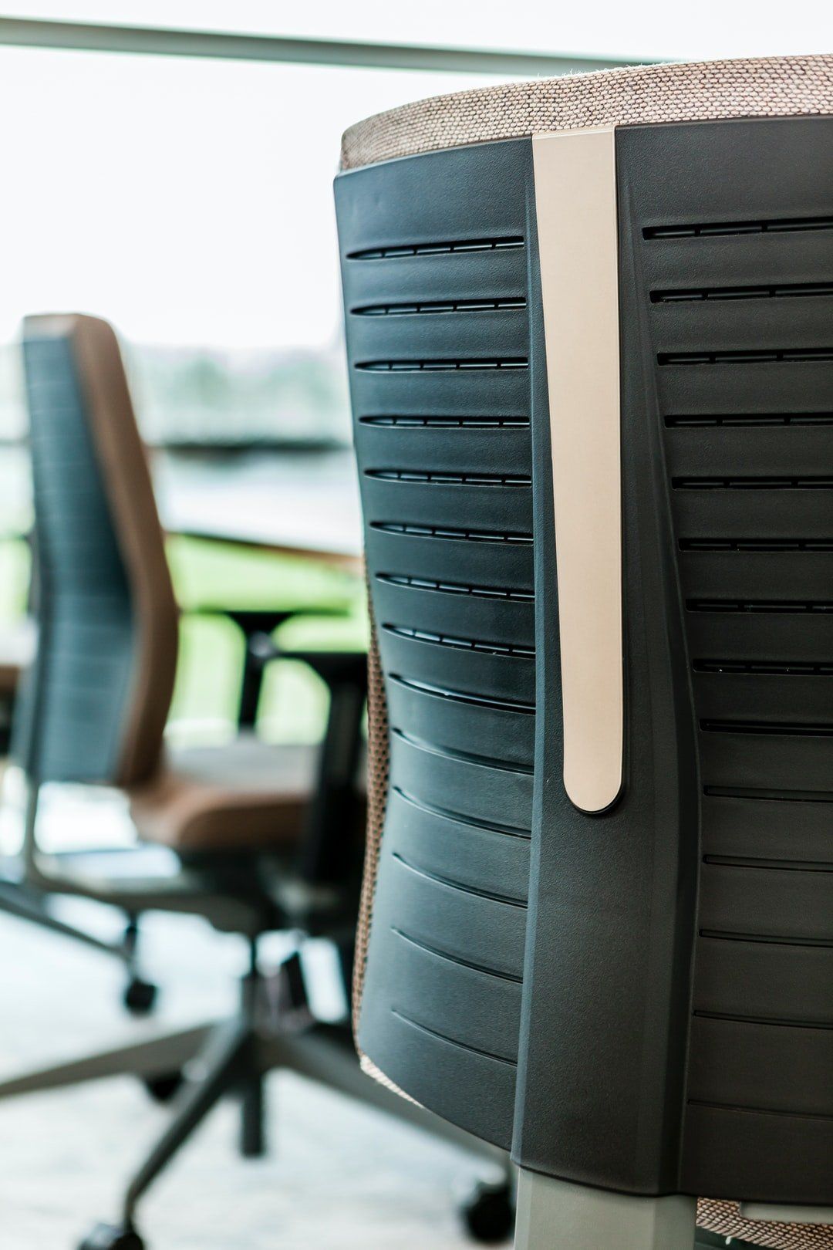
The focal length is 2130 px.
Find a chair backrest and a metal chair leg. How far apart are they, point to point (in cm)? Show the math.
Chair backrest: pixel (92, 569), depth ≈ 247.7 cm
Metal chair leg: pixel (197, 1103), depth ≈ 243.3 cm
Difference across the image ≈ 62.2 cm
Depth difference = 247.7 - 243.3 = 4.4 cm
Distance = √(difference across the image² + depth difference²) = √(62.2² + 4.4²) = 62.4 cm
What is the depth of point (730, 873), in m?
1.450
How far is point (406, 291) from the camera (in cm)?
150.7
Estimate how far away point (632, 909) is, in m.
1.444
